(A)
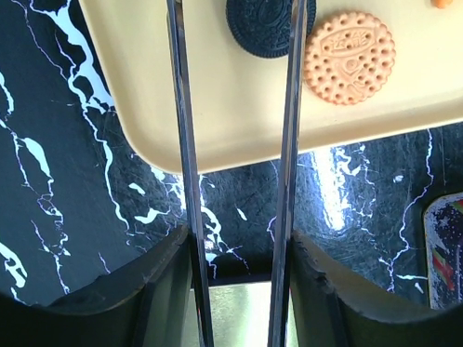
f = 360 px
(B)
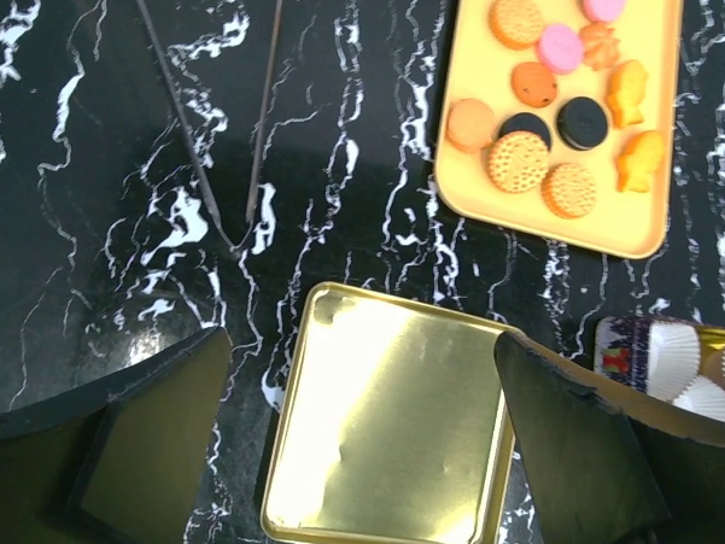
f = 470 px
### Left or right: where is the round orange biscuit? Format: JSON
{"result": "right"}

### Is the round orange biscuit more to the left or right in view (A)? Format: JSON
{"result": "right"}

